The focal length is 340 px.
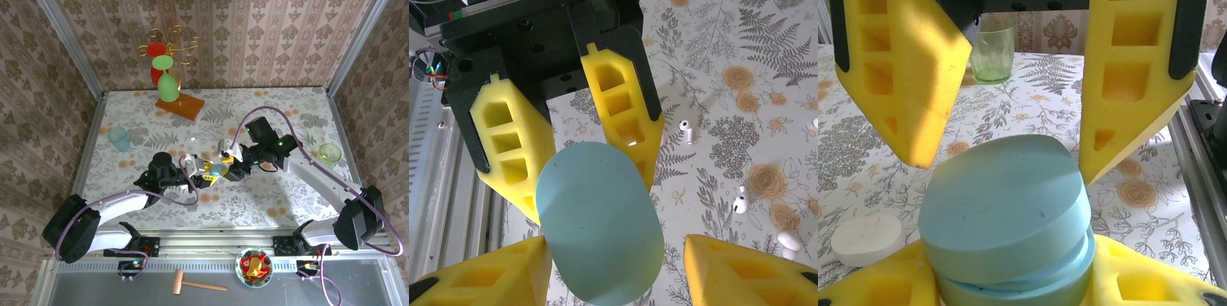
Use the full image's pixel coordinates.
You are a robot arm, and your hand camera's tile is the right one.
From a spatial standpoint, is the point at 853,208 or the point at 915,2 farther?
the point at 853,208

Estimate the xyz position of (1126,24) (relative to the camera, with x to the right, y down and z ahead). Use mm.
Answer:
(25, -31, 81)

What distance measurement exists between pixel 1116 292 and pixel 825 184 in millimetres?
384

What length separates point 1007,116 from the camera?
0.466 m

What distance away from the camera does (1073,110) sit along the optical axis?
478 mm

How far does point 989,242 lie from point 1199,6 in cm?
6.8

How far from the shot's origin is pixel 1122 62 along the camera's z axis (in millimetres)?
80

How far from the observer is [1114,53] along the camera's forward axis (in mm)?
80

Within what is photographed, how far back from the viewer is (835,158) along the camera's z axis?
40.1 centimetres

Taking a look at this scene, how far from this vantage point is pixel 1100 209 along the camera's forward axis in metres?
0.337

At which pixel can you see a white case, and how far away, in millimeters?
[867,239], 280 millimeters

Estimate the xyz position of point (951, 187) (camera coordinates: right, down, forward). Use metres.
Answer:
(-0.018, 0.008, 0.083)

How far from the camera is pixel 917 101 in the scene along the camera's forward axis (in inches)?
4.07

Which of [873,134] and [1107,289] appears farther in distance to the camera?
[873,134]

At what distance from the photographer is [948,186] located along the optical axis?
0.083 m

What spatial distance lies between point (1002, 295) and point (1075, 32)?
65.3 cm

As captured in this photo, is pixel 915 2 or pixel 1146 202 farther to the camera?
pixel 1146 202

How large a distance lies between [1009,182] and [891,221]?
25.0 cm

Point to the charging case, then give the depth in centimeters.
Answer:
(1005, 214), 7.0 centimeters
